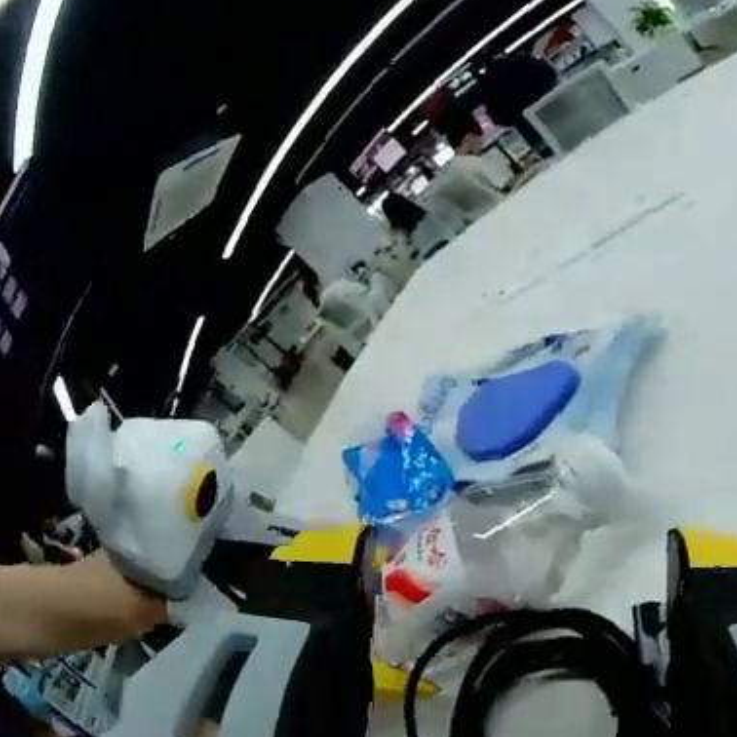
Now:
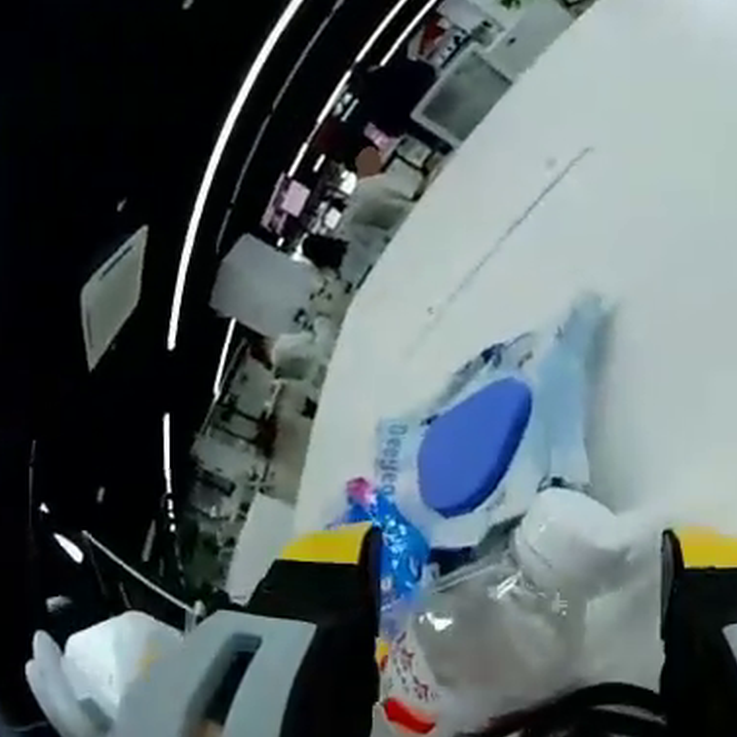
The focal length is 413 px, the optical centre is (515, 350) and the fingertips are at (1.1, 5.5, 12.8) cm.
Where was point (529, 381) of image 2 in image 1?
[580, 368]
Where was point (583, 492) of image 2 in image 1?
[612, 451]
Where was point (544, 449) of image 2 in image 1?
[581, 422]
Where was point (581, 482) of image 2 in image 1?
[613, 446]
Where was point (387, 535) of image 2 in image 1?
[415, 463]
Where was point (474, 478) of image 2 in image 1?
[509, 434]
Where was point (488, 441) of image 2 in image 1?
[531, 407]
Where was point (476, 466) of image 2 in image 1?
[513, 426]
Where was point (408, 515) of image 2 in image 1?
[441, 451]
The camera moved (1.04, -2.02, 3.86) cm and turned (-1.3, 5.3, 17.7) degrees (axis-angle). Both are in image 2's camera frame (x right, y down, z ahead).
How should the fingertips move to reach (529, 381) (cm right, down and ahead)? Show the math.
Match in image 1: (580, 368)
Lens distortion: small
Corrected for the turn = (580, 368) rotated by (1.3, -5.3, -17.7) degrees = (543, 344)
Shift in y = 344 - 381 = -37 px
Pixels from centre = 344 - 350 = -6 px
Depth = (focal length * move down - pixels from centre * move ahead) / shift = (413 * (-2.02) - (-6) * 3.86) / (-37) = (-834.26 - (-23.16)) / (-37) = -811.1 / (-37) = 21.9 cm
Right of the camera = (x - centre x) * depth / focal length = (529 - 515) * 21.9 / 413 = 0.7 cm
Down from the camera = (y - centre y) * depth / focal length = (381 - 350) * 21.9 / 413 = 1.6 cm
From the fingertips = (right, down, depth) - fingertips = (0.7, 1.6, 21.9) - (1.1, 5.5, 12.8) = (-0.4, -3.9, 9.1) cm
If I closed now, would that point be between the fingertips? no
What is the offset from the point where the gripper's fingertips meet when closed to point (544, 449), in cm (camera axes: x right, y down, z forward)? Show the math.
Match in image 1: (581, 422)
Lens distortion: small
Corrected for the turn = (581, 422) rotated by (1.3, -5.3, -17.7) degrees = (560, 394)
Shift in y = 394 - 449 = -55 px
Pixels from centre = 394 - 350 = 44 px
Depth = (focal length * move down - pixels from centre * move ahead) / shift = (413 * (-2.02) - 44 * 3.86) / (-55) = (-834.26 - 169.84) / (-55) = -1004.1 / (-55) = 18.3 cm
Right of the camera = (x - centre x) * depth / focal length = (544 - 515) * 18.3 / 413 = 1.3 cm
Down from the camera = (y - centre y) * depth / focal length = (449 - 350) * 18.3 / 413 = 4.4 cm
From the fingertips = (right, down, depth) - fingertips = (1.3, 4.4, 18.3) - (1.1, 5.5, 12.8) = (0.2, -1.1, 5.5) cm
If I closed now, would that point be between the fingertips? no
